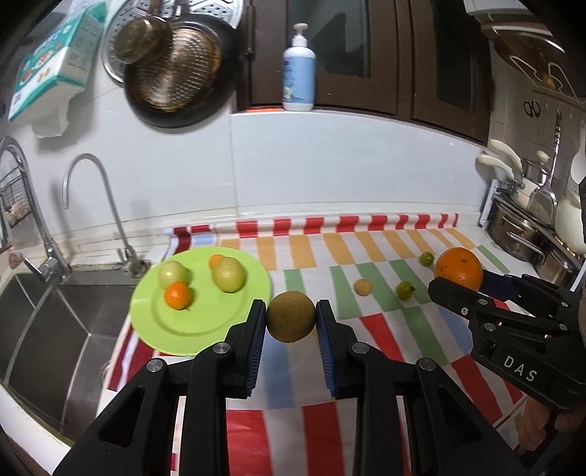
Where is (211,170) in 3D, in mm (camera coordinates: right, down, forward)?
(-150, -149, 394)

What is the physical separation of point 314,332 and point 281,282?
10.8cm

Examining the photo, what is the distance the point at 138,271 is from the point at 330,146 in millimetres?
454

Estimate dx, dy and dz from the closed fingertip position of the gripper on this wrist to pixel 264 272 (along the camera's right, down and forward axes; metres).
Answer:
(-0.040, 0.002, 0.213)

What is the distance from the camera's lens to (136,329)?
0.24m

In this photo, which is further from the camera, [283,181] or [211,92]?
[283,181]

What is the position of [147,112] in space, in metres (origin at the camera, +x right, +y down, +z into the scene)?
(-0.248, -0.236, 0.277)

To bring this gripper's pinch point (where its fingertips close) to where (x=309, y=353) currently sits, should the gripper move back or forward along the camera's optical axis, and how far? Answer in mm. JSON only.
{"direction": "forward", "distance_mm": 117}

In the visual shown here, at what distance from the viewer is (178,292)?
278 mm

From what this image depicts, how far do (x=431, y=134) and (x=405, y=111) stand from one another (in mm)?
89

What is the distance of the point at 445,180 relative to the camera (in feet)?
1.52

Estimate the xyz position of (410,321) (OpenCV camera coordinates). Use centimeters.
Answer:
(17.3, 10.4, 27.9)

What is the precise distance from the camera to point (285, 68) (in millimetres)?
315

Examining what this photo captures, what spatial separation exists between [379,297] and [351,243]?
0.505ft

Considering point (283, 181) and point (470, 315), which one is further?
point (283, 181)

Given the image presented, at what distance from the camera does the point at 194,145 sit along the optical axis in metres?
0.36

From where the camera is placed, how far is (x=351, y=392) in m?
0.07

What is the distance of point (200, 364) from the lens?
66 mm

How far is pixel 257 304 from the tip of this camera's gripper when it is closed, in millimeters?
24

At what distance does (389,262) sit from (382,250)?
38 mm

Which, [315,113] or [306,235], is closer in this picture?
[315,113]

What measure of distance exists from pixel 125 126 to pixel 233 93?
22.8 cm

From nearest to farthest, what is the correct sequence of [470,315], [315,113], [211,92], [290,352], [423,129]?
1. [470,315]
2. [290,352]
3. [211,92]
4. [315,113]
5. [423,129]

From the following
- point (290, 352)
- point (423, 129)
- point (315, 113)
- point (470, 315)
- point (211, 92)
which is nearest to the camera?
point (470, 315)

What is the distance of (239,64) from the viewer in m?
0.28

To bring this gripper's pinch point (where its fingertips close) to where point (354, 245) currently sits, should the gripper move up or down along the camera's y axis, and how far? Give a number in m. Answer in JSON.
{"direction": "up", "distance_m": 0.041}

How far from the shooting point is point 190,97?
0.907 ft
